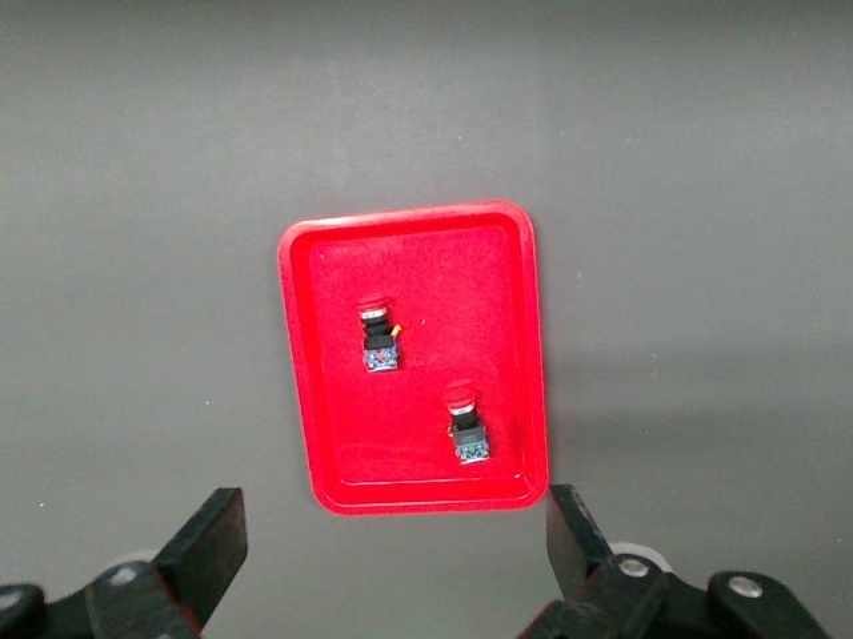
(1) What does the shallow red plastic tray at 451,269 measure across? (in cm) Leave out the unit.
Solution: 26.4
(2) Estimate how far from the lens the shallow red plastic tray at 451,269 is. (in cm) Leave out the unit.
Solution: 55.0
